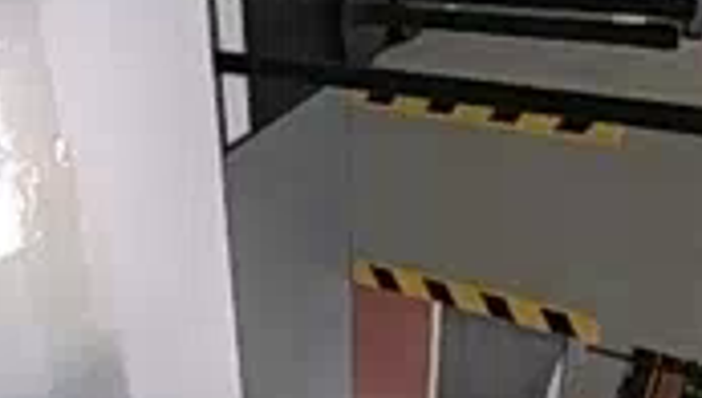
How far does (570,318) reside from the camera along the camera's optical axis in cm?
266.0

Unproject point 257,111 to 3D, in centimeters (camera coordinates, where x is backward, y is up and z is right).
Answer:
(-220.3, 21.9, -23.8)

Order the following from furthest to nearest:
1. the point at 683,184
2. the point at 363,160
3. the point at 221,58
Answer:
the point at 363,160 > the point at 683,184 > the point at 221,58

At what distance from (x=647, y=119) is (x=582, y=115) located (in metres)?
0.112

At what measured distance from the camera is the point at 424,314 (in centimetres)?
377.5

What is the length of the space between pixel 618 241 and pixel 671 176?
23.7 cm

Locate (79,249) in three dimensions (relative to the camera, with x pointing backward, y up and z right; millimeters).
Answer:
(-531, -31, -169)

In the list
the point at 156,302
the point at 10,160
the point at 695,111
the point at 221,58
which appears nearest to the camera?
the point at 10,160

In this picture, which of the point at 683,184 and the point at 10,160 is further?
the point at 683,184

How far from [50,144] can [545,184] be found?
85.07 inches

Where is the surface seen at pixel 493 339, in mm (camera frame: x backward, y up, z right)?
(-4927, -776, 771)

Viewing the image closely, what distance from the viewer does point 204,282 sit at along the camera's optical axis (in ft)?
2.201

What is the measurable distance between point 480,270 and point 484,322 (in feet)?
6.832

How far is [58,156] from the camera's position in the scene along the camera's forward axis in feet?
1.637

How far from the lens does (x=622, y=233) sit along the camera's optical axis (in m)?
2.488

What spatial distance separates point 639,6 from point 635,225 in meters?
0.594

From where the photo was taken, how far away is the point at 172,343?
25.42 inches

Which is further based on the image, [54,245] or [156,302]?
[156,302]

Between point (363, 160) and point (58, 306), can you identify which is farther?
point (363, 160)

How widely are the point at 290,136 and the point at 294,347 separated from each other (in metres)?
0.687

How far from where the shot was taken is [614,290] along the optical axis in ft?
8.409

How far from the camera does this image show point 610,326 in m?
2.612

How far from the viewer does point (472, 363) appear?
4686 millimetres
